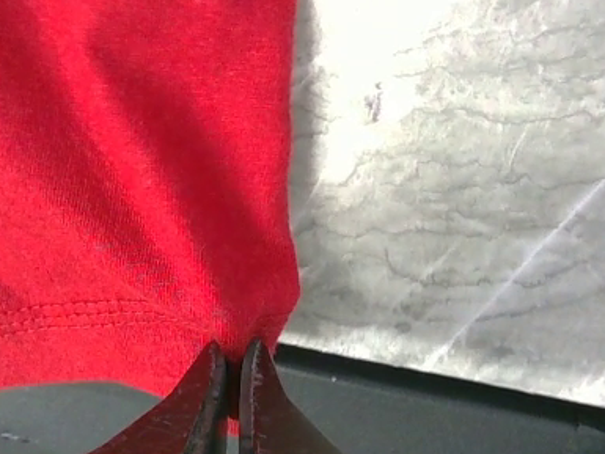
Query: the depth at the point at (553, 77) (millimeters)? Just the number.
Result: 126
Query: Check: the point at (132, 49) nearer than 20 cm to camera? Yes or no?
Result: Yes
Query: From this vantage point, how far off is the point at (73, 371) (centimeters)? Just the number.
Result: 17.3
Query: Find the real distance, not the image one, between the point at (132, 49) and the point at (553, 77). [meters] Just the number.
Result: 0.086
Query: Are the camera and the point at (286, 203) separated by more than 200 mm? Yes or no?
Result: No
